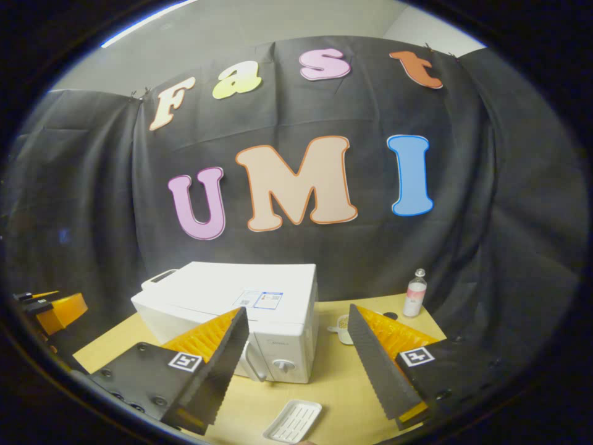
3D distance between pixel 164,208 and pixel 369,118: 88.0cm.
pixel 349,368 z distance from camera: 35.0cm.
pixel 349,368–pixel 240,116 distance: 93.6cm.
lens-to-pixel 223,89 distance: 56.9cm.
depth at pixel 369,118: 52.5cm.
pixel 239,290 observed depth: 39.9cm.
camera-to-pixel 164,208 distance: 71.0cm.
